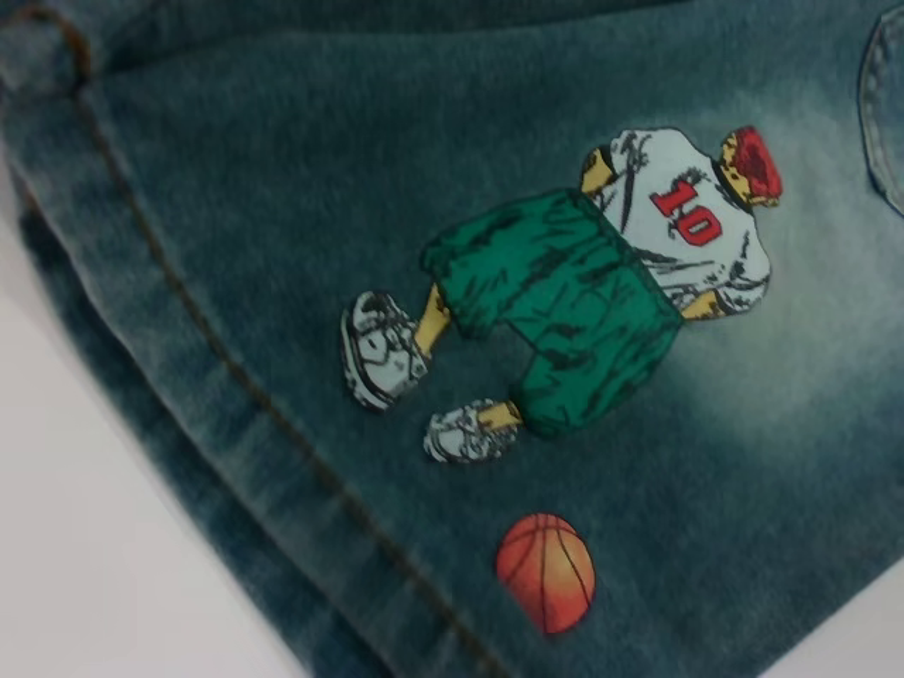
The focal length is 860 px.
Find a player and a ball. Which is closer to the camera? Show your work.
Player: pixel (598, 271), depth ≈ 22.8 cm
Ball: pixel (544, 564), depth ≈ 20.6 cm
Comparison: 20.6 < 22.8
Closer to the camera: ball
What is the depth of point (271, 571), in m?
0.18
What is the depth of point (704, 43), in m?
0.25
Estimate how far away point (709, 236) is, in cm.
25.1
